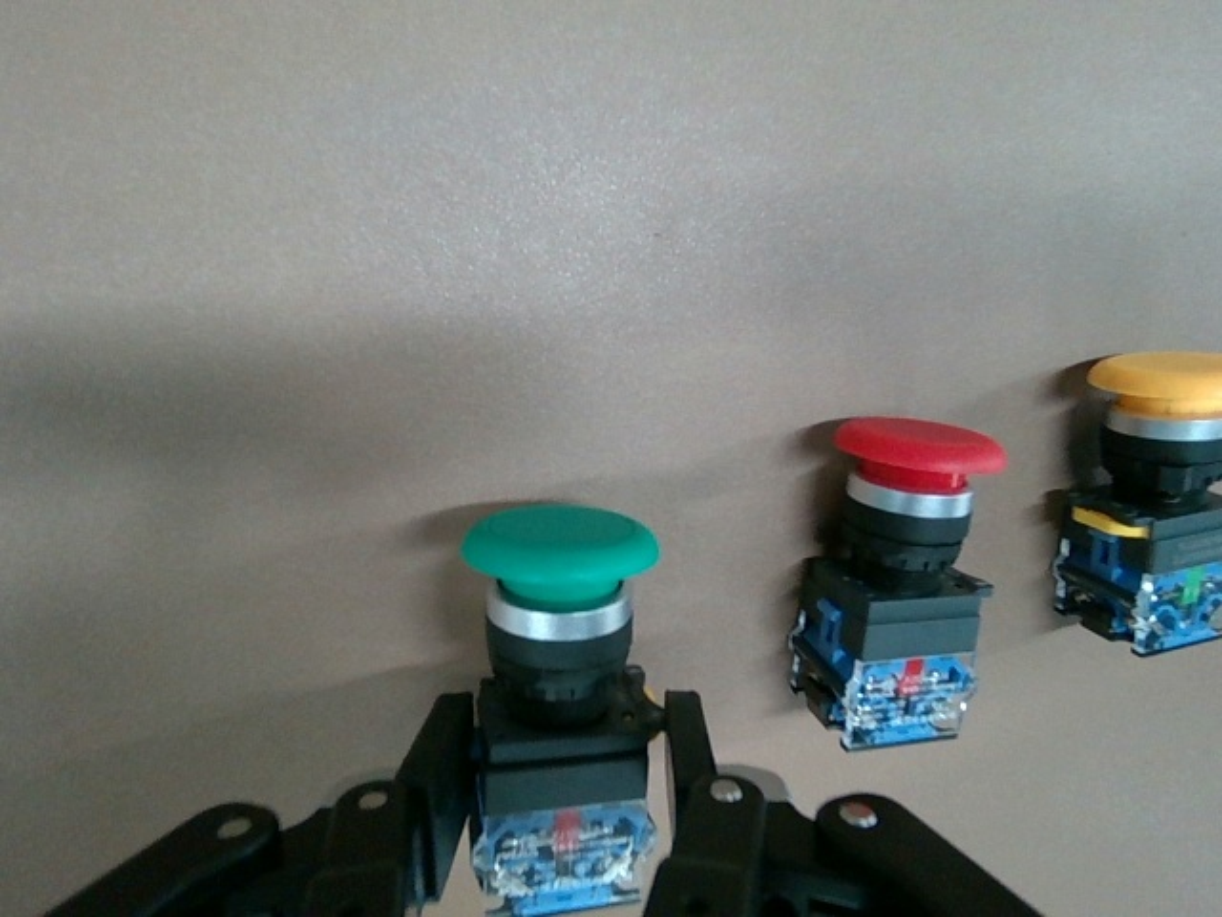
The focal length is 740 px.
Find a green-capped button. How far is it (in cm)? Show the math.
Location: (562, 558)
Endpoints: (464, 557), (657, 557)
Apparent size = 657 - 464 = 193 px
True size: about 3.6 cm
Depth = focal length * true size / apparent size = 740 * 3.6 / 193 = 13.8 cm
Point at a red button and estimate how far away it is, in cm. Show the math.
Location: (905, 453)
Endpoints: (837, 444), (1004, 468)
Apparent size = sqrt((1004 - 837)^2 + (468 - 444)^2) = 169 px
True size: about 3.5 cm
Depth = focal length * true size / apparent size = 740 * 3.5 / 169 = 15.3 cm
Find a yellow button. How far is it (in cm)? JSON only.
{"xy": [1169, 383], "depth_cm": 18.1}
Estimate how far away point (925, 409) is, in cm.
19.0
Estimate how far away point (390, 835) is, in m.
0.106
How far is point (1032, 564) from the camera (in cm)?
21.1
